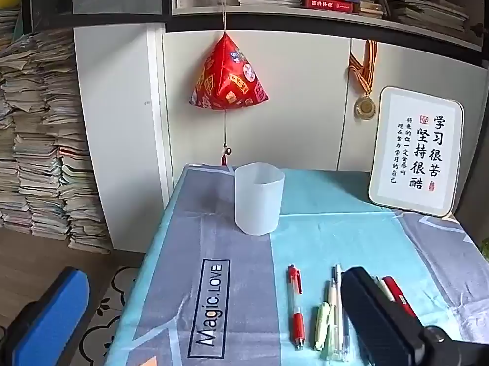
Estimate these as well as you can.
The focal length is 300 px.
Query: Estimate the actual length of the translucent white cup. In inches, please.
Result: It's 4.6 in long.
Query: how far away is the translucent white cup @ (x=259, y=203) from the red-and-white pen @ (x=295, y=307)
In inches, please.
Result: I get 6.4 in.
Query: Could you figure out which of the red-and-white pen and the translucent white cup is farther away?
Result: I think the translucent white cup.
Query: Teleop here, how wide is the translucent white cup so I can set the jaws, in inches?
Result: Just about 2.9 in.
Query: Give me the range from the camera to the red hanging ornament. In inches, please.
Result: Approximately 26.0 in.
